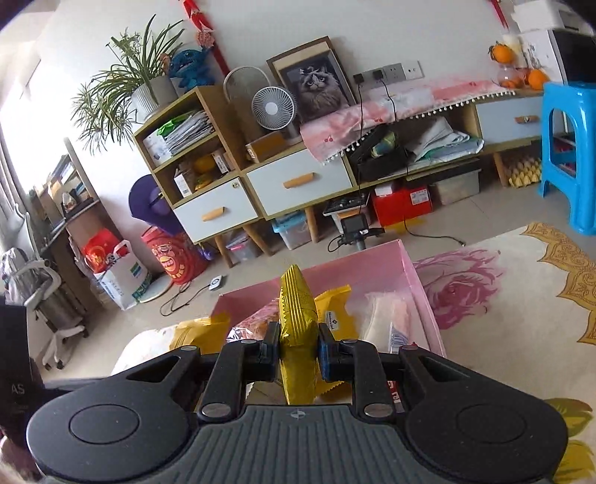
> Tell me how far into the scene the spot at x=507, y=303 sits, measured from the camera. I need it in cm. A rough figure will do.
I'd say 22 centimeters.
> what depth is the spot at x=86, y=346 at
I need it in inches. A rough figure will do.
Estimated at 55 inches.
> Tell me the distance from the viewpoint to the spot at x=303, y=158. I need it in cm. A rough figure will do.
Approximately 97 centimeters.
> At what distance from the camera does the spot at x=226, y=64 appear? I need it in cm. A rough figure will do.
I'd say 101 centimeters.
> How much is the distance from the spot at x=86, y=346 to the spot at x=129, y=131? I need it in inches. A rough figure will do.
Approximately 55 inches.
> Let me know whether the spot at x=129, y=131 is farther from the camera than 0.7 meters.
yes
